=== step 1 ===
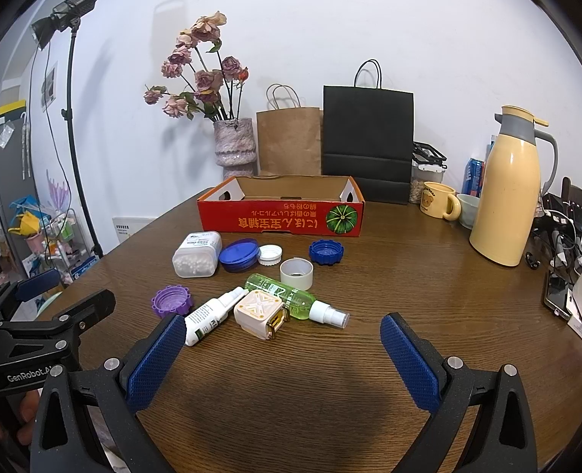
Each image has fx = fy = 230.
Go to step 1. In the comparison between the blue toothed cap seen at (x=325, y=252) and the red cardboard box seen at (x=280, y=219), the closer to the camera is the blue toothed cap.
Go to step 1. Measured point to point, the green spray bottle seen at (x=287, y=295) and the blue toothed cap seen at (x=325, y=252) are 13.7 centimeters apart.
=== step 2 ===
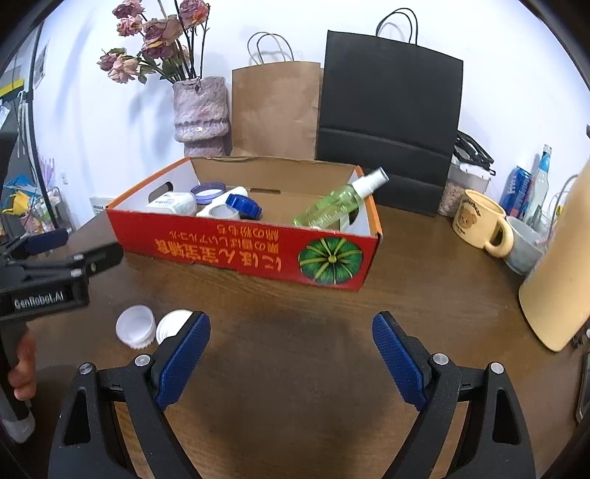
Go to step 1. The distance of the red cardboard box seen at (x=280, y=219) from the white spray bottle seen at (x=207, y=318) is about 24.9 centimeters.
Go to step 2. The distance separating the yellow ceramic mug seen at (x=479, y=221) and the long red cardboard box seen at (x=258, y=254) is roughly 35.6 centimeters.
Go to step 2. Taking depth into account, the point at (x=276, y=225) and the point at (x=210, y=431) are 17.0 centimeters apart.
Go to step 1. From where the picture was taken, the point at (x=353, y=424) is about 13.9 centimeters away.
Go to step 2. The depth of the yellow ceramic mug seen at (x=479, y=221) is 28.0 centimeters.
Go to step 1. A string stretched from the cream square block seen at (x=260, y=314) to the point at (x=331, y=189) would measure 46.2 centimeters.
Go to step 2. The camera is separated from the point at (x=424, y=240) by 30.9 centimeters.
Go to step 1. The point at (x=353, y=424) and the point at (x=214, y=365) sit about 14.3 centimeters from each other.
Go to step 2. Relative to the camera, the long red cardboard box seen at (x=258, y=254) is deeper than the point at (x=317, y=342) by 3.6 centimeters.
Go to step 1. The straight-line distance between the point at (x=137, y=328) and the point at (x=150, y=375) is 22.9 centimeters.
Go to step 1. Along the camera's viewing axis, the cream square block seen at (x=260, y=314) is 22.3 centimeters out.
